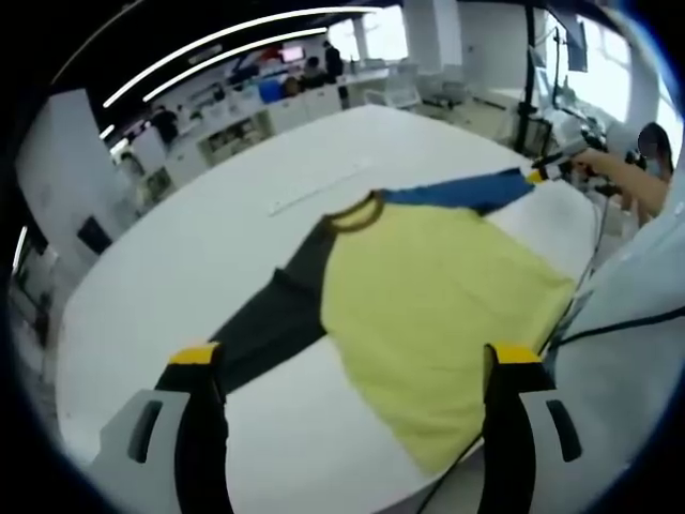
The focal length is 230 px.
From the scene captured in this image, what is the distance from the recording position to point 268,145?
864 mm

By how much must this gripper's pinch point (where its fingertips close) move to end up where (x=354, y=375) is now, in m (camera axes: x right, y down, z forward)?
(0.006, 0.105, 0.129)

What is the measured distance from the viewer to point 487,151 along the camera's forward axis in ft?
1.878

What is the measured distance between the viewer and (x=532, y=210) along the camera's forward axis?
38.5 centimetres

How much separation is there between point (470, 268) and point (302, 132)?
0.885m

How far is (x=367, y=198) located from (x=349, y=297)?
23.0 cm

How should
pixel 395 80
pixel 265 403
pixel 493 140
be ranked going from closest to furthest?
pixel 265 403, pixel 395 80, pixel 493 140

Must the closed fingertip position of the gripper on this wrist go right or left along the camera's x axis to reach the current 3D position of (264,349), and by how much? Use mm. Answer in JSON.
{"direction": "left", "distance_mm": 124}

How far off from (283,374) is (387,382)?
0.140 metres

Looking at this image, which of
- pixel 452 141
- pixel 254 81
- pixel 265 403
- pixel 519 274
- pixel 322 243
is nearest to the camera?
pixel 265 403

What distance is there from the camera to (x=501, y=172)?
0.484m

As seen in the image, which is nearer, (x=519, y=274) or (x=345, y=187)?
(x=519, y=274)

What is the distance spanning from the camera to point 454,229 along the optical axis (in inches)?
15.06

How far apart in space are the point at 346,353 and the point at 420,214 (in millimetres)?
286

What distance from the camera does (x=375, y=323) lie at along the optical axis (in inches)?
11.63

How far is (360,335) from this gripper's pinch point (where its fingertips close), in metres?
0.175

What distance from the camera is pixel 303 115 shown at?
80.32 inches

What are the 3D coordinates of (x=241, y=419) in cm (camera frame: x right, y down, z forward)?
(-15.3, 23.2, 22.1)

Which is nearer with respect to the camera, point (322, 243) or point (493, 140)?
point (322, 243)

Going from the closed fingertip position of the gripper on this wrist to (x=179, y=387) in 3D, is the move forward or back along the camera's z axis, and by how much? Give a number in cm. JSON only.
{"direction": "back", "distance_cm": 6.6}

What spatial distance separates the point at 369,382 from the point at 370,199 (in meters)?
0.352

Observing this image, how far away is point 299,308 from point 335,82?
263.7 cm

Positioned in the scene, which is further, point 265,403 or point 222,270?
point 222,270

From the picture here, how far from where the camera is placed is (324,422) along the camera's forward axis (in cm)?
21.7

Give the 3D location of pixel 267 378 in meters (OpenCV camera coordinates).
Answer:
(-0.117, 0.176, 0.263)

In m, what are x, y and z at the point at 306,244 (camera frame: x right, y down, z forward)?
(-0.083, -0.011, 0.411)

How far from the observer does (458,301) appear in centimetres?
29.4
